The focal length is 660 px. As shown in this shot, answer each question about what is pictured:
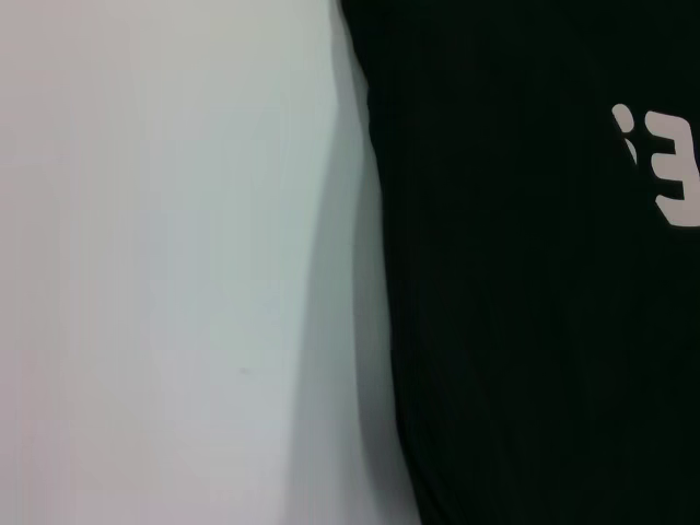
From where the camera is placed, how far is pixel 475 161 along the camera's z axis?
0.245 metres

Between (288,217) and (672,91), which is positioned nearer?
(288,217)

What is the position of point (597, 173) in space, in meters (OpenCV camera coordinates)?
(0.104, -0.038, 0.273)

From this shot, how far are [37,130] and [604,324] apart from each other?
0.203 m

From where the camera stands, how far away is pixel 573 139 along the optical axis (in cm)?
27.1

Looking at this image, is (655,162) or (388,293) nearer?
(388,293)

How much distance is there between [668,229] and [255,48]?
0.187 metres

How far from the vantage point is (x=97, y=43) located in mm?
207

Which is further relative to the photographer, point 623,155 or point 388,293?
point 623,155

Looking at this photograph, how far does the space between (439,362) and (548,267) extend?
0.207 ft

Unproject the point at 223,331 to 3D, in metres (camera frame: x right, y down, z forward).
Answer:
(-0.036, 0.020, 0.201)

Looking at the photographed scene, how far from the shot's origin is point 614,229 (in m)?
0.268

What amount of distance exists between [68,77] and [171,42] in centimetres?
3.6

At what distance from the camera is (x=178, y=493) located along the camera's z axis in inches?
7.23

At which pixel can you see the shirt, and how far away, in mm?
(525, 327), 234 mm

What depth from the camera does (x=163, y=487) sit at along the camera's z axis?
18.2cm

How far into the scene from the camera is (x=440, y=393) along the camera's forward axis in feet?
0.693

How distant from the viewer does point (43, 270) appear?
183mm
